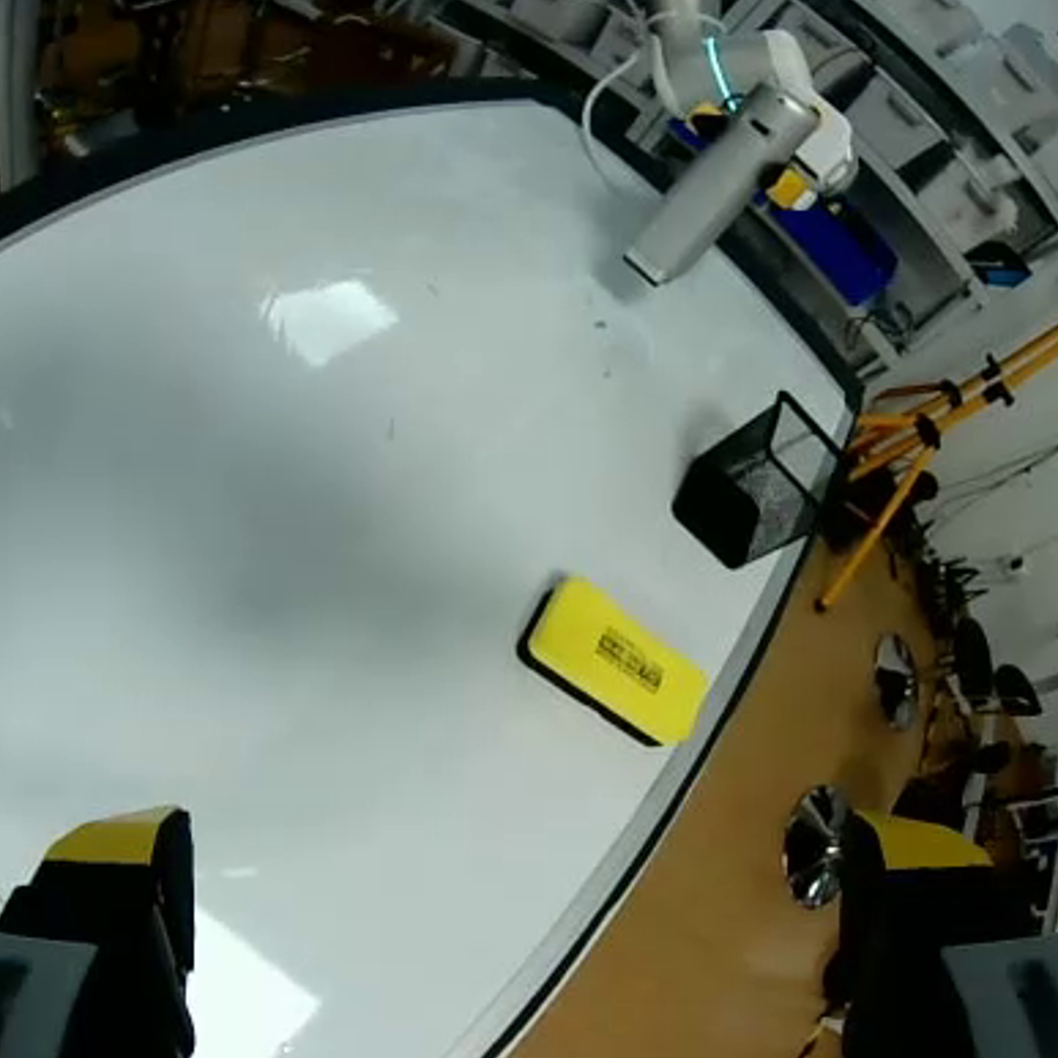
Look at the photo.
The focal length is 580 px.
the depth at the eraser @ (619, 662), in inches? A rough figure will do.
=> The camera is 12 inches from the eraser @ (619, 662).
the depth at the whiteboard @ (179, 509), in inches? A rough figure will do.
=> The camera is 10 inches from the whiteboard @ (179, 509).
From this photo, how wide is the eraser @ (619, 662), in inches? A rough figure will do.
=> Close to 2 inches.
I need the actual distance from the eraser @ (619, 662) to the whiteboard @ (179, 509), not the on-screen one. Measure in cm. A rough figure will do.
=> Approximately 24 centimetres.
